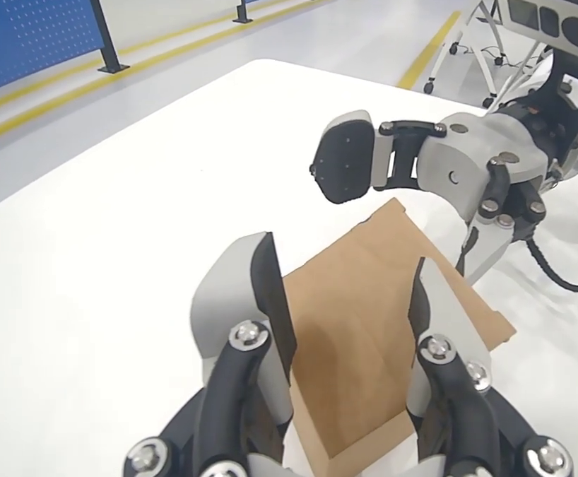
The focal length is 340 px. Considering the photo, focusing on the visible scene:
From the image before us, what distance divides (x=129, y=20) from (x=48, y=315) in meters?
2.586

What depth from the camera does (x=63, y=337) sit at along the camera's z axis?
0.247m

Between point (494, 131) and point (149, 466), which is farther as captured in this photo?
point (494, 131)

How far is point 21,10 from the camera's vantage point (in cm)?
174.2

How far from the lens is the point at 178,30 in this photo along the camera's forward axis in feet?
8.649

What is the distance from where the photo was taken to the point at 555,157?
20.2 cm

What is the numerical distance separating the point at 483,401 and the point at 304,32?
3.405 m

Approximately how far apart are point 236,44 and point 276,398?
2.997m

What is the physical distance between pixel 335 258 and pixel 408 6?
4.773 m

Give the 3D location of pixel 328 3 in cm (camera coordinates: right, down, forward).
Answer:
(42.3, -254.4, 374.4)

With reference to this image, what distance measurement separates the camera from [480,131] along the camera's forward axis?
0.680 feet

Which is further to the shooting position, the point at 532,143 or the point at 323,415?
the point at 532,143

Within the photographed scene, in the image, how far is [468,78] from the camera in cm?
225.6

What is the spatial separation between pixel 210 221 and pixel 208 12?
10.125ft

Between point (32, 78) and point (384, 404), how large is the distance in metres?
2.479

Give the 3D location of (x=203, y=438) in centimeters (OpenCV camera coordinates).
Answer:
(-1.8, 4.1, 6.8)

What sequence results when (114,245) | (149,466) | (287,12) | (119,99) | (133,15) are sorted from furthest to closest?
(287,12) → (133,15) → (119,99) → (114,245) → (149,466)

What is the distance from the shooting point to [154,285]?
0.276 meters

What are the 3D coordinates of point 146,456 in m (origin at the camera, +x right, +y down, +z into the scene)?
(-0.031, 0.046, 0.072)

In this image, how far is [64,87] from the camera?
79.08 inches

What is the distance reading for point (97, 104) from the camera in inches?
76.32

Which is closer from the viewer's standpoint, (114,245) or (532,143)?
(532,143)

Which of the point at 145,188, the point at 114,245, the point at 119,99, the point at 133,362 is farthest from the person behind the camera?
the point at 119,99
